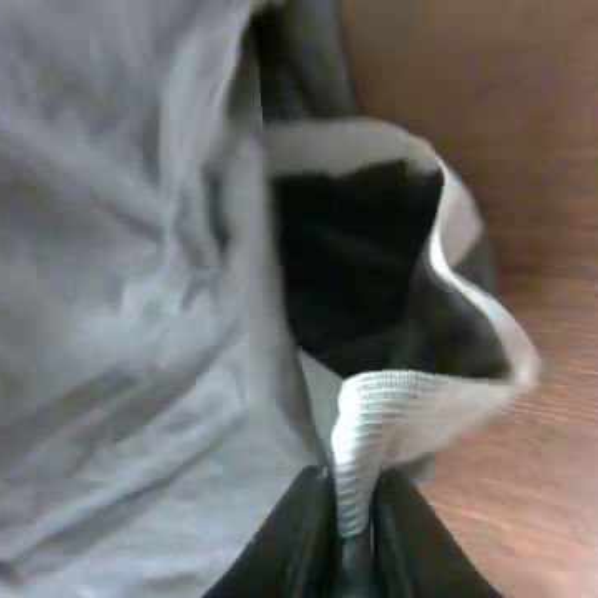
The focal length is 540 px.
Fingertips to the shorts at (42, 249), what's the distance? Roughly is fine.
I estimate 18 centimetres.
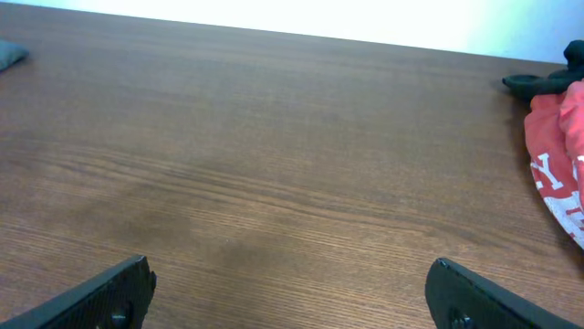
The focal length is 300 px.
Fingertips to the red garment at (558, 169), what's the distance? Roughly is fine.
I estimate 35 centimetres.
